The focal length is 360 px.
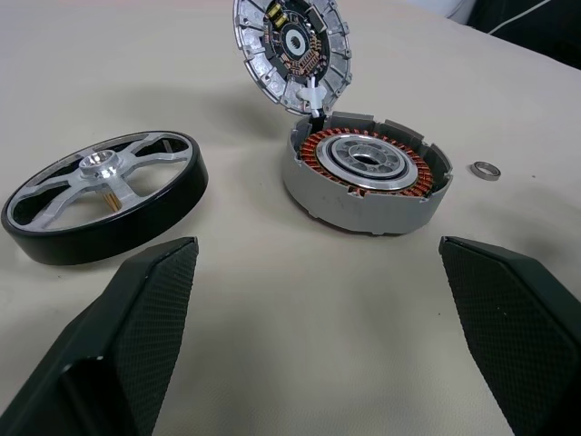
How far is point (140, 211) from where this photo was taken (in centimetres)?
13.2

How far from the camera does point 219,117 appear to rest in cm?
25.9

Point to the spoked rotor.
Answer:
(103, 197)

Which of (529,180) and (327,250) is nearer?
(327,250)

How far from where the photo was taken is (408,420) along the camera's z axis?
0.115 metres

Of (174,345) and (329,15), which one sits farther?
(329,15)

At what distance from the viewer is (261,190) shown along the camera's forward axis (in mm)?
203

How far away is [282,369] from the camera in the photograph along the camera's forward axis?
12.2 centimetres

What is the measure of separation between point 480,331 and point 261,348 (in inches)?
2.82

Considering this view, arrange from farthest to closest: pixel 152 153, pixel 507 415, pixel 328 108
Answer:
pixel 328 108 > pixel 152 153 > pixel 507 415

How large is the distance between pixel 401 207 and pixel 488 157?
0.151 metres

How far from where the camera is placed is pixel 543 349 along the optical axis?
63 mm

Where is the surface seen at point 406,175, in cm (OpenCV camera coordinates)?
(6.3, -2.3, 19.2)

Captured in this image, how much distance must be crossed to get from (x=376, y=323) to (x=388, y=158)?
10.1 centimetres

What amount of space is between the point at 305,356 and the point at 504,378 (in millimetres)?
69

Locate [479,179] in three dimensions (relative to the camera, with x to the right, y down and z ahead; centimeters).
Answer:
(13.4, -2.8, 24.8)

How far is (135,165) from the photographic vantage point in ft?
0.514

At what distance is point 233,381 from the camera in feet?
0.368
